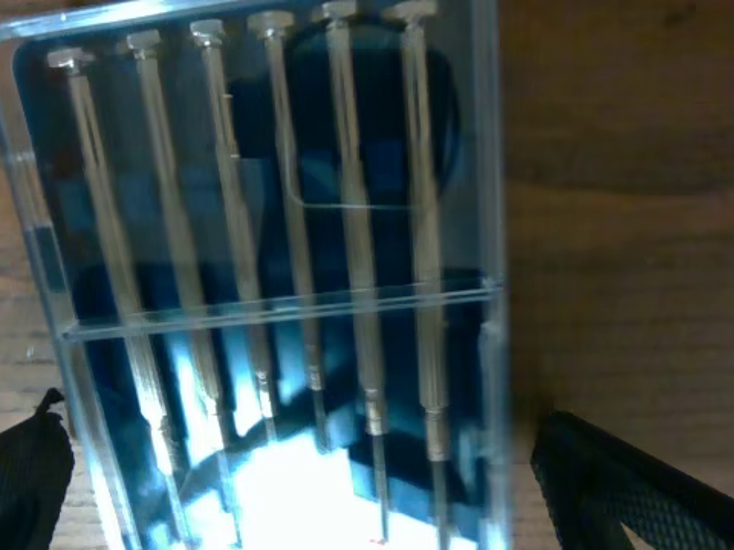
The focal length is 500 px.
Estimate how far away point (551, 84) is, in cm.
8.0
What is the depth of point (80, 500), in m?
0.109
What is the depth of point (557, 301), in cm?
9.0
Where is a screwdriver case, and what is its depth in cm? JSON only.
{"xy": [292, 494], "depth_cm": 10.0}
